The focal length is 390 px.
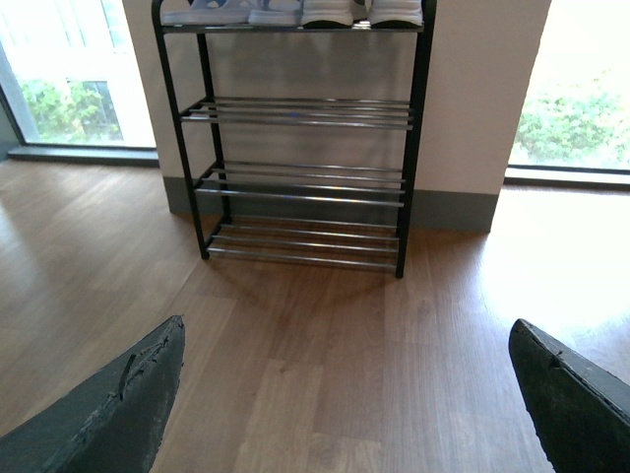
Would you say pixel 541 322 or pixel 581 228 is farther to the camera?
pixel 581 228

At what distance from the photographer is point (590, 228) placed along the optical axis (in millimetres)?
1128

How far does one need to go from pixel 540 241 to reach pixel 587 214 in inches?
10.45

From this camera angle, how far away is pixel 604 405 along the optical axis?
2.75 inches

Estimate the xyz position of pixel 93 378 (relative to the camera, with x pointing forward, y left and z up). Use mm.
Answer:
(74, 42, -26)

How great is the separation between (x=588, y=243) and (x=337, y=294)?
0.722 metres

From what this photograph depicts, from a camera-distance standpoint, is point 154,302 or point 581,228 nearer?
point 154,302

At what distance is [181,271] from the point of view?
96.5 centimetres

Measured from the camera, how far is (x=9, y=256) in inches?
39.98

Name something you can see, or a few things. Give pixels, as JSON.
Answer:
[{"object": "rack", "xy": [296, 177]}]

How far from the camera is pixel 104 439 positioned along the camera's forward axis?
0.067m

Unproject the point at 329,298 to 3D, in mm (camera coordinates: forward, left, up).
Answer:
(877, -31, -128)

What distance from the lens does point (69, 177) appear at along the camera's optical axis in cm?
143.2

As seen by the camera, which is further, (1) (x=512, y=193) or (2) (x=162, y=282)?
(1) (x=512, y=193)

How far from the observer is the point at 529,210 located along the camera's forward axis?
48.07 inches

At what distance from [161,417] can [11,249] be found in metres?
1.240

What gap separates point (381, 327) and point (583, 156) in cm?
104.1

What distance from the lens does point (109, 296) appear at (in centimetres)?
89.0
